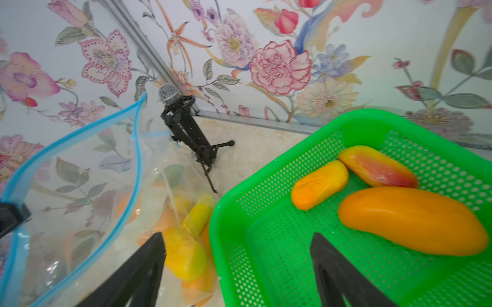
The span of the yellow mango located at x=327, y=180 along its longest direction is 115mm.
